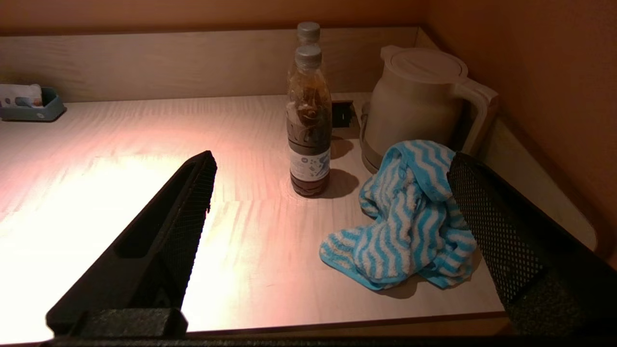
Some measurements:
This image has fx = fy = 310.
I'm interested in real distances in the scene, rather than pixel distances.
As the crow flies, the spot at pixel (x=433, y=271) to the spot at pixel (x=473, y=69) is 321 millimetres.
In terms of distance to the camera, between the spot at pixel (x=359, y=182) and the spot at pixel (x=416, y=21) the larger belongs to the spot at pixel (x=416, y=21).
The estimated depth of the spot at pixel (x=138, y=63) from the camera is 673 millimetres.
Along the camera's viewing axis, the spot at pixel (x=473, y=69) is 489 millimetres out.
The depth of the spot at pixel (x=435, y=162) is 378 millimetres.
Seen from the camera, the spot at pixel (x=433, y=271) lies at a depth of 399 millimetres.
